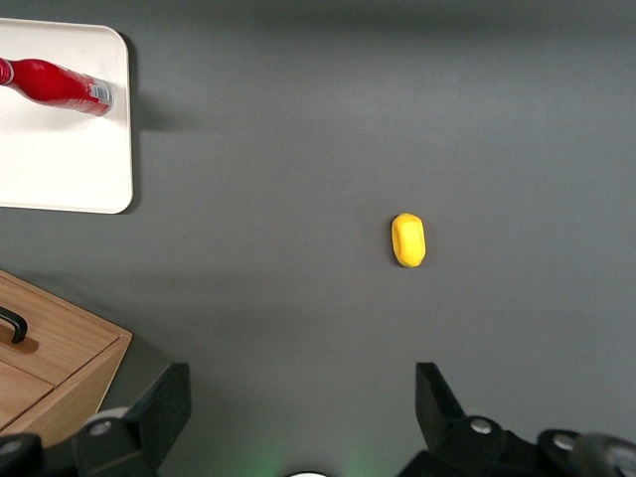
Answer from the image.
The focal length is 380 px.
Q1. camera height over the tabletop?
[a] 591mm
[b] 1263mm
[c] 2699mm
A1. [a] 591mm

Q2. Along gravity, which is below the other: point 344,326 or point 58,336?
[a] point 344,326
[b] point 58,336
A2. [a] point 344,326

